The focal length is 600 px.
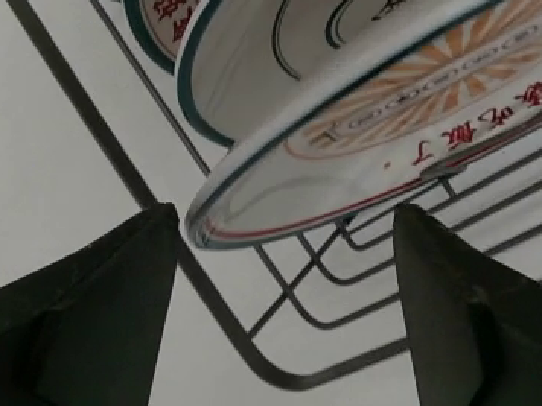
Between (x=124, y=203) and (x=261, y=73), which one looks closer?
(x=261, y=73)

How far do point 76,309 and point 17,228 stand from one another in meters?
0.413

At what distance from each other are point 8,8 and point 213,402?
0.305m

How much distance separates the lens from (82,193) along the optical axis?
42.4 cm

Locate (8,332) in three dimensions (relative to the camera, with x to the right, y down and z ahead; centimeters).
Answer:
(-3.2, 1.5, 7.5)

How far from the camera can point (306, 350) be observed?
0.378 m

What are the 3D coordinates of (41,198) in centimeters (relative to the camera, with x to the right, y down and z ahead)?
(-16.7, -0.4, 44.5)

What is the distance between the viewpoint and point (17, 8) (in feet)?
1.302

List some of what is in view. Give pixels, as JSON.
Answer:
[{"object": "sunburst plate", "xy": [483, 69]}]

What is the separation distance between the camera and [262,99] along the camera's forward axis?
18.6 centimetres

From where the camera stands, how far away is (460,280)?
9.2 centimetres

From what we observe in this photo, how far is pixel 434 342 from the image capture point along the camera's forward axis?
0.333 ft

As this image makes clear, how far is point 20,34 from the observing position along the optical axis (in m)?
0.404

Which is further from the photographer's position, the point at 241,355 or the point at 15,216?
the point at 15,216

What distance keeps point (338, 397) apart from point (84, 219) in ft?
0.696

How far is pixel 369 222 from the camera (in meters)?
0.329

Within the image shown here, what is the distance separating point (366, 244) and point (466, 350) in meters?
0.255

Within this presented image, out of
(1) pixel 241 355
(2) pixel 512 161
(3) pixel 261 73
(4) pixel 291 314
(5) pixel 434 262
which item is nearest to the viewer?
(5) pixel 434 262
